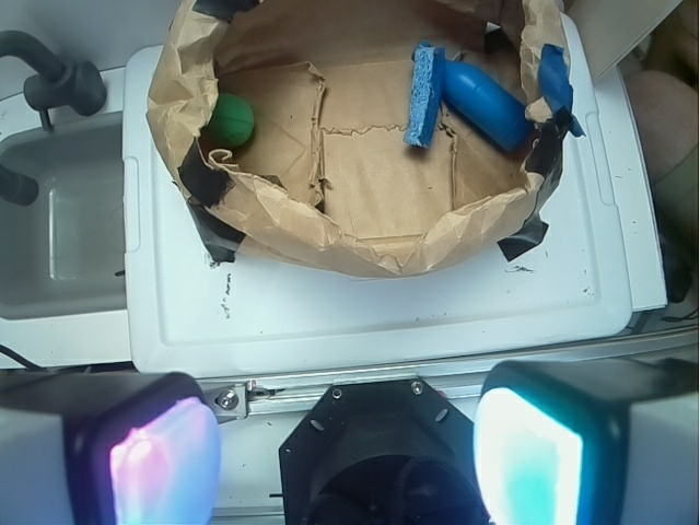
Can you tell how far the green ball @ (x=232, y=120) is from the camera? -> It's about 0.265 metres away.
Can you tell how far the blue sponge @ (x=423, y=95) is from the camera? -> It's about 0.257 metres away.
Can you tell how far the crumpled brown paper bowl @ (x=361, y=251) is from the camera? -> It's about 0.159 metres away.
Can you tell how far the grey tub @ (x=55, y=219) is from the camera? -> It's about 0.360 metres away.
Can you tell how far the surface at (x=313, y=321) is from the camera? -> It's about 0.282 metres away.
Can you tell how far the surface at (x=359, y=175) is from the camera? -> It's about 0.288 metres away.
